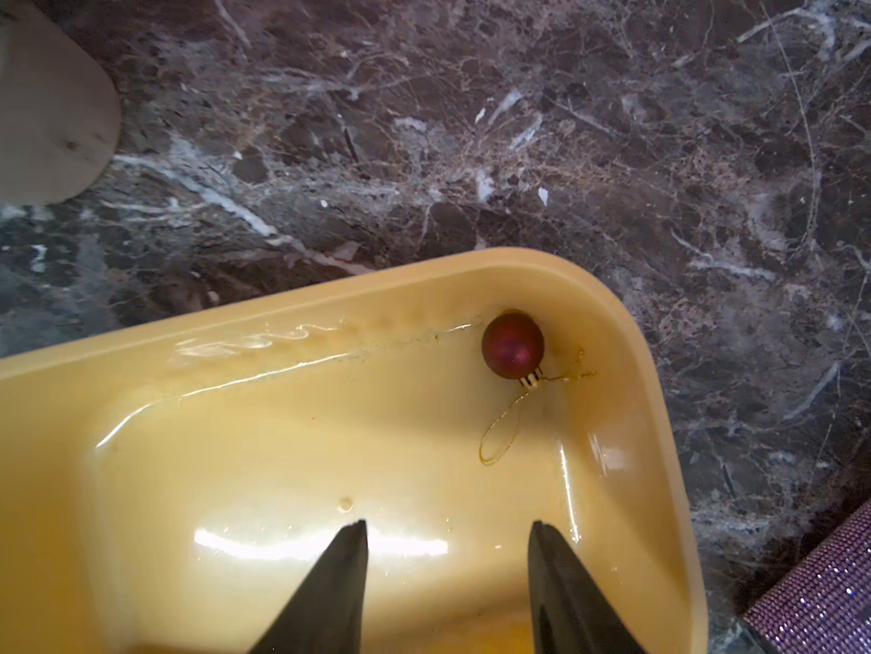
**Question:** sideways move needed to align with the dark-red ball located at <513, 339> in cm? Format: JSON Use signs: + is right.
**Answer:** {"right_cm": 2.8}

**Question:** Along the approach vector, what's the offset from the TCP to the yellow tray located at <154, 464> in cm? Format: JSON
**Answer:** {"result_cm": 5.9}

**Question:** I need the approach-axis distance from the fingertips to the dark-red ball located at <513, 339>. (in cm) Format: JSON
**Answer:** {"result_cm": 7.7}

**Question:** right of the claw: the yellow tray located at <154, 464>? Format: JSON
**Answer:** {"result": false}

